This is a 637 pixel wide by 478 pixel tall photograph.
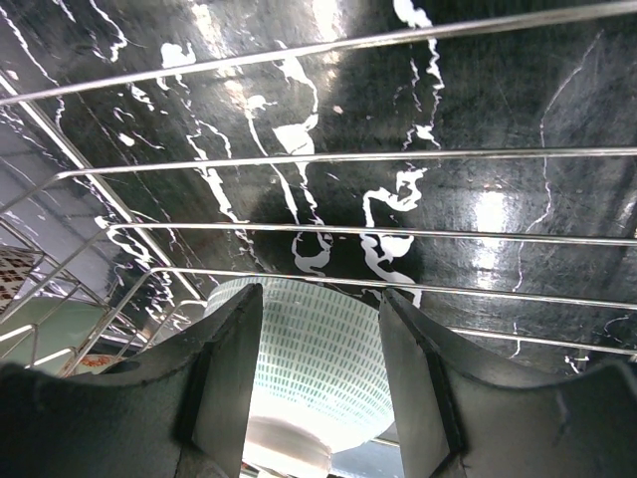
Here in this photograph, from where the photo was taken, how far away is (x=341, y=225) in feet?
0.557

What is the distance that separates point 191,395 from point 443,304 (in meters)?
0.149

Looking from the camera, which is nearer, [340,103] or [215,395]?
[215,395]

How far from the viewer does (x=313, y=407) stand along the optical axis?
16.1cm

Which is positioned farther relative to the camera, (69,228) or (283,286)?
(69,228)

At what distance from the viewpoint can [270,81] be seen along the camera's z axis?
0.124 m

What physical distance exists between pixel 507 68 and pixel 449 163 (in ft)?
0.114

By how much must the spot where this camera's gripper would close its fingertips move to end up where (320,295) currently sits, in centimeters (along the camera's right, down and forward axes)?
(0.1, 0.2, 1.4)

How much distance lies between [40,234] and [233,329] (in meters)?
0.254

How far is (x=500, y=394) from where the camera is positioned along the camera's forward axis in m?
0.049

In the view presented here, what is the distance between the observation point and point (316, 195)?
16.0cm

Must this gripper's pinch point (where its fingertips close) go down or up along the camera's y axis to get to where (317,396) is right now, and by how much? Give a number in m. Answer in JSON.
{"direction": "down", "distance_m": 0.044}

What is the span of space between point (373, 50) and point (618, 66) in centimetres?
6.0

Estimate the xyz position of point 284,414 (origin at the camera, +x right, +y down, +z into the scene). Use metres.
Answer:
(-0.016, 0.072, 0.162)

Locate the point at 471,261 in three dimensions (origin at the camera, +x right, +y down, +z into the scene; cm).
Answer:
(6.2, 0.8, 16.3)

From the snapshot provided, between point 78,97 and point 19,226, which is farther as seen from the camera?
point 19,226

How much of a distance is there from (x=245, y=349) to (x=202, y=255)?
0.124 meters

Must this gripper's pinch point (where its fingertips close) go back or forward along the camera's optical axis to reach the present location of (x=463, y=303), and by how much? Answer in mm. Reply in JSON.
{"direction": "forward", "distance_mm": 40}

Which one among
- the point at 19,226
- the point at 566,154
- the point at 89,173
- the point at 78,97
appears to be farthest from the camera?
the point at 19,226

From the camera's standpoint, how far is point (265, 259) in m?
0.211

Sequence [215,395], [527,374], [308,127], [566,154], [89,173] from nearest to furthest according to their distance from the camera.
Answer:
[527,374] → [215,395] → [566,154] → [308,127] → [89,173]

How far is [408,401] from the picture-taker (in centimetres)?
9.9

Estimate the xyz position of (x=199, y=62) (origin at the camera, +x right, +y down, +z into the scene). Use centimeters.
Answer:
(-4.0, -5.9, 12.6)

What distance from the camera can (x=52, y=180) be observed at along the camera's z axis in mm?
212

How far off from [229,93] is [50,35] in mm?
68

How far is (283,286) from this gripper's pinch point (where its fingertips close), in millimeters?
20

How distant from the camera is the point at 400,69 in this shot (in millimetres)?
108
